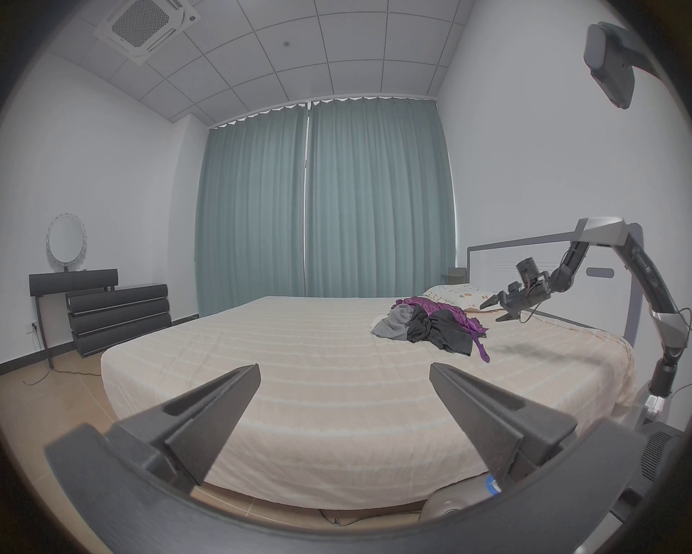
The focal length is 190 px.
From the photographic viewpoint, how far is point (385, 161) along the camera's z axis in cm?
189.0

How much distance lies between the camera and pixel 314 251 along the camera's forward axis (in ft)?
6.645

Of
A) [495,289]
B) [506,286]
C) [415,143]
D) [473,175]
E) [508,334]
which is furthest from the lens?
[415,143]

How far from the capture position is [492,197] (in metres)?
1.176

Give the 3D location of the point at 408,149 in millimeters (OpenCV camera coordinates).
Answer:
(729, -1481, 1855)

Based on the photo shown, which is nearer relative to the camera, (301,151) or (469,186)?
(469,186)

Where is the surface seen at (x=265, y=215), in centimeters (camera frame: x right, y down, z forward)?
(-94.4, -71.9, 204.6)

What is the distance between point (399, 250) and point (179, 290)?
9.078ft

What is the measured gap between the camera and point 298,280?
2.059 meters

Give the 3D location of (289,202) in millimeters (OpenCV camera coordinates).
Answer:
(-641, -856, 2009)

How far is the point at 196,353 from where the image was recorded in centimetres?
51.5

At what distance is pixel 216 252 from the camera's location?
213.6 cm

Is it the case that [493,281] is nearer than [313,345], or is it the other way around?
[313,345]

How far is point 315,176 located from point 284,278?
4.012ft

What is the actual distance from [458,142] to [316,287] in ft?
7.287

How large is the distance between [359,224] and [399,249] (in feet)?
1.676

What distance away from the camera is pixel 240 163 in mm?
2032

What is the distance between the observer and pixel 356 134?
1890 mm

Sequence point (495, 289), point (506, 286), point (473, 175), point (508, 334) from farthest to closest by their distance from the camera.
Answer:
1. point (473, 175)
2. point (495, 289)
3. point (506, 286)
4. point (508, 334)

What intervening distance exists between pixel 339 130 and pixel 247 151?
48.72 inches

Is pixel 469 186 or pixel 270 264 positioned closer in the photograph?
pixel 469 186

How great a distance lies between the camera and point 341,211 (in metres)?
1.969

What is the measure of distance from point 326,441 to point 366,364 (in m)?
0.275
